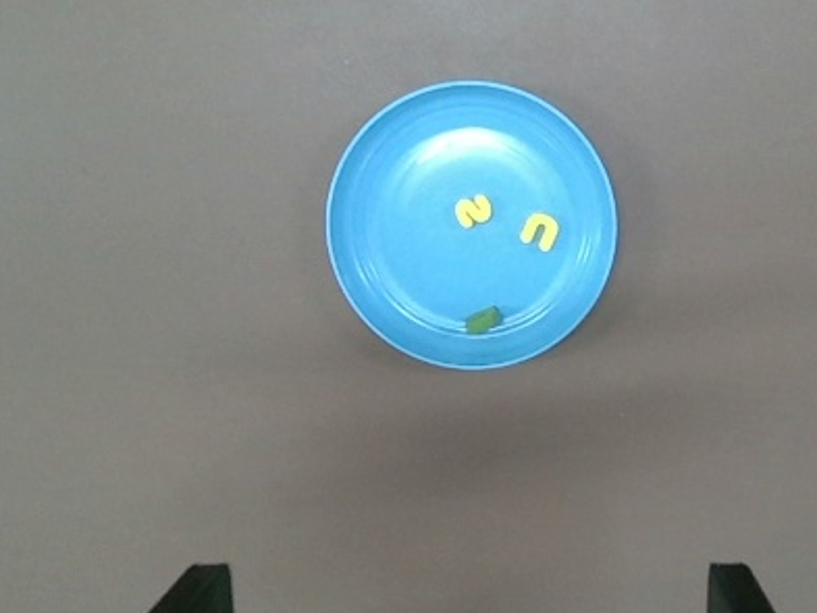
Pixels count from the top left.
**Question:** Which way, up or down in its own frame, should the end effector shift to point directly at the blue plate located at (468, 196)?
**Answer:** up

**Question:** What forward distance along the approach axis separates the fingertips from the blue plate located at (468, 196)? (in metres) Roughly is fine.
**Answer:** 0.41

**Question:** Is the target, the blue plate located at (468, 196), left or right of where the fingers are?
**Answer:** left

